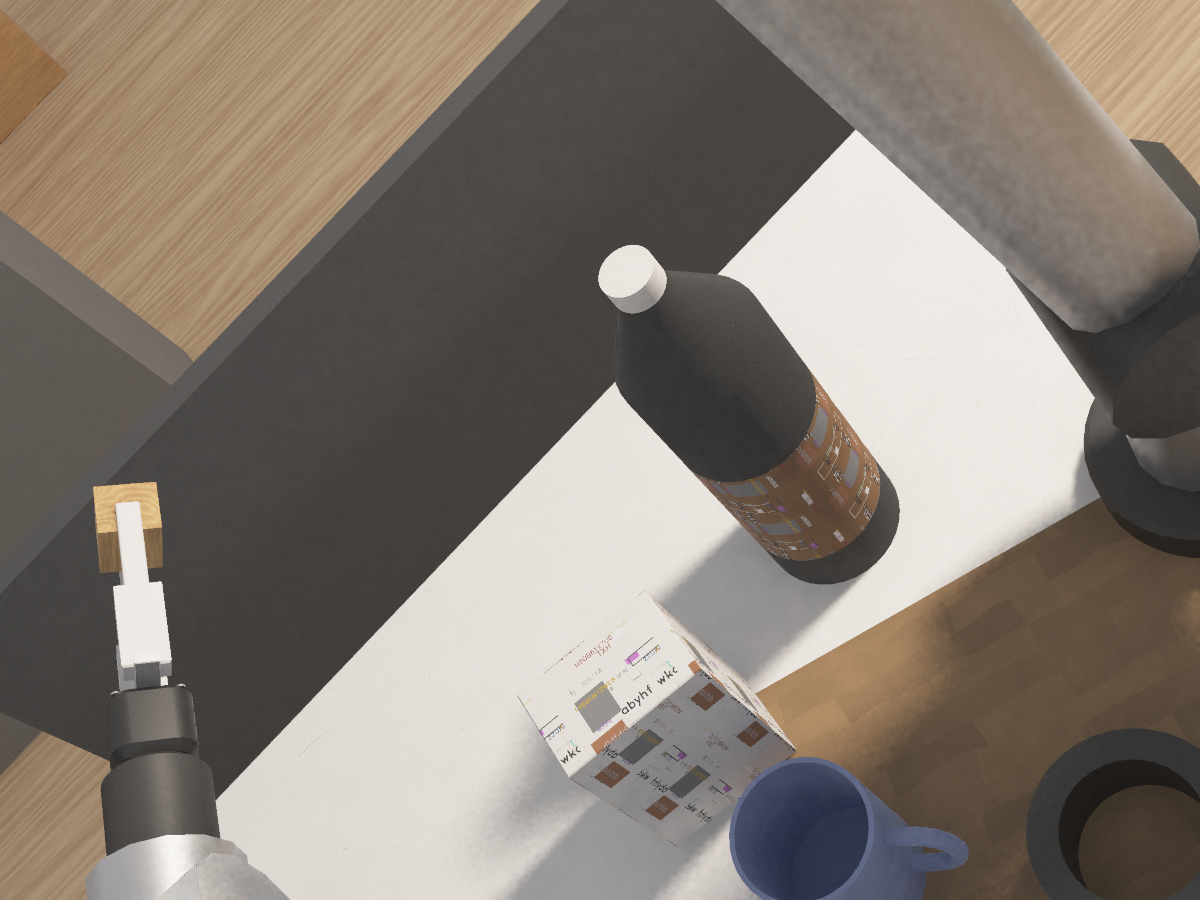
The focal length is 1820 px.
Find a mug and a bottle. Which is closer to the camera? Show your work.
Mug: pixel (825, 838), depth ≈ 105.1 cm
Bottle: pixel (748, 417), depth ≈ 95.1 cm
Comparison: 95.1 < 105.1
Closer to the camera: bottle
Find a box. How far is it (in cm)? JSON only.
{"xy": [654, 721], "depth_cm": 98.0}
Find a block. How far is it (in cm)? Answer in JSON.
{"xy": [110, 523], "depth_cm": 97.0}
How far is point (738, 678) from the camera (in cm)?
109.4
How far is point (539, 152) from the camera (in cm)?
127.0
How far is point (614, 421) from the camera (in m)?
1.251
